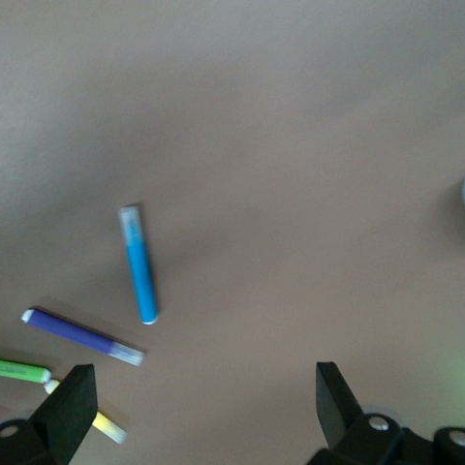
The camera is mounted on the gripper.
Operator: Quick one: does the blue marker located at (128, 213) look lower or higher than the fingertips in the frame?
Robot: Higher
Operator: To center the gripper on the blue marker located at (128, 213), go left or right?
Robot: Left
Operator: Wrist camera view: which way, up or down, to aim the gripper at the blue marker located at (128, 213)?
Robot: Up
